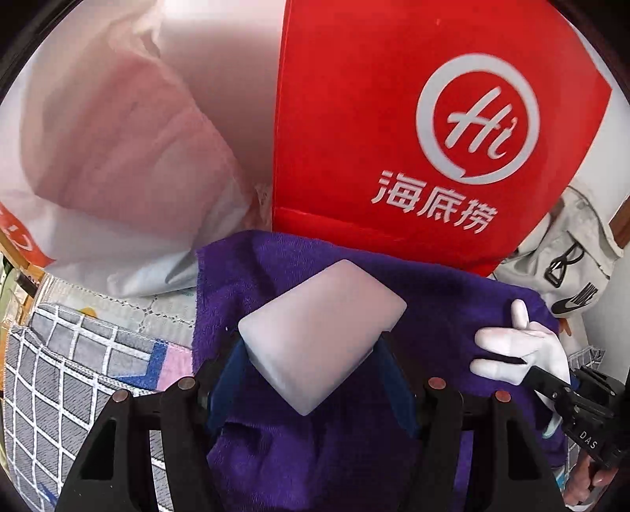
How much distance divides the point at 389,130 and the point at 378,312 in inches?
3.77

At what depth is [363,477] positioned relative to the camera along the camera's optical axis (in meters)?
0.11

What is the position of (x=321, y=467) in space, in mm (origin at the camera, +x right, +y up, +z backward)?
(6, -120, -115)

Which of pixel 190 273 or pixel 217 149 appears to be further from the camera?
pixel 190 273

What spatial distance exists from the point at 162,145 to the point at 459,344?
25.6 cm

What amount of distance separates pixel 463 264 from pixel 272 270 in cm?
16.6

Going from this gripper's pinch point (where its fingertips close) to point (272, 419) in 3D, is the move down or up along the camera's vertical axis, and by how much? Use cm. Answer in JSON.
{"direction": "down", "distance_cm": 4.7}

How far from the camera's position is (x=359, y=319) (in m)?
0.11

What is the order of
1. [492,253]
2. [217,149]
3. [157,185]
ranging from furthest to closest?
[492,253] > [217,149] > [157,185]

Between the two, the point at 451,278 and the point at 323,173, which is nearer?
the point at 323,173

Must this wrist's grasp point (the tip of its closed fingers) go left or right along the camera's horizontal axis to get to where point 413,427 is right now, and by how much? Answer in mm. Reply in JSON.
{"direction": "right", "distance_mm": 32}

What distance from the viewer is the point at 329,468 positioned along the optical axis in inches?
4.53

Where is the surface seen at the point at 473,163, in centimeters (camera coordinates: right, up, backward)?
(9.8, 6.7, -11.1)

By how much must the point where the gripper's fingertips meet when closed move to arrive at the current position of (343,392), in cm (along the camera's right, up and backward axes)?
(2.1, -4.2, -1.2)

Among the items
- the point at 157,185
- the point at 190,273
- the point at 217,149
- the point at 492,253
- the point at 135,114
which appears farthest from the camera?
the point at 492,253

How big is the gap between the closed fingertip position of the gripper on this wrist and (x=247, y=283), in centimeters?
5.4

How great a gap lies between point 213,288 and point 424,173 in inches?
5.71

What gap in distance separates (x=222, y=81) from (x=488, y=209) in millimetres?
248

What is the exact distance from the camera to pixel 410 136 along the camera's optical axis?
4.24 inches

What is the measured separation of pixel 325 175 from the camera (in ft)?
0.46

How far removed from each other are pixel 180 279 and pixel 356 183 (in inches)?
5.26

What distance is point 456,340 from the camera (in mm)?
180

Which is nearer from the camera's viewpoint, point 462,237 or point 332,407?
point 332,407

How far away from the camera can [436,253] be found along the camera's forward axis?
181 millimetres

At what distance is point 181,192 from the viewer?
11.6 cm

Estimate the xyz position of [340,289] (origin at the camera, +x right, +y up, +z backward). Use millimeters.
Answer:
(15, -8, -120)

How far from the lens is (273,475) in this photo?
0.11 meters
